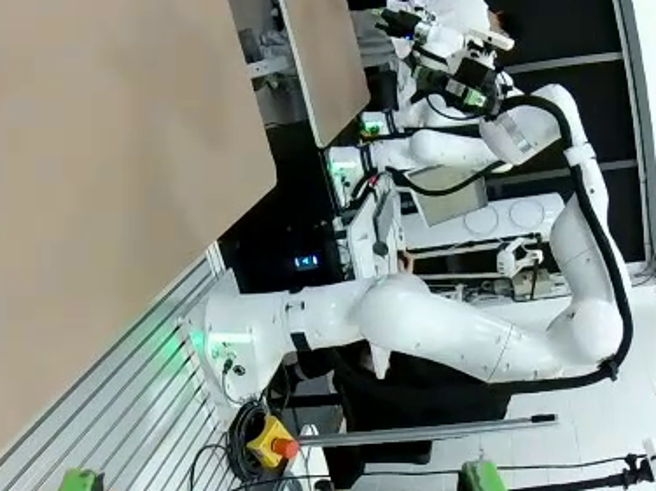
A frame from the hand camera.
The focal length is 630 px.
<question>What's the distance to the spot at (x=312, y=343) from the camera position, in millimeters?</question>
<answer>1080 mm</answer>
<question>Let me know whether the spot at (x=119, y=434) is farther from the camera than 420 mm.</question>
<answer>Yep</answer>
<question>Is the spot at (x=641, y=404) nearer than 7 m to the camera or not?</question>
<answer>Yep</answer>
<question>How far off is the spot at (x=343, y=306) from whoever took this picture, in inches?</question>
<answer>41.8 in</answer>
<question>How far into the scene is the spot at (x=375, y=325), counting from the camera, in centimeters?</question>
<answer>101.0 cm</answer>
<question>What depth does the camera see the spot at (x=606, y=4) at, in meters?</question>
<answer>3.996 m</answer>
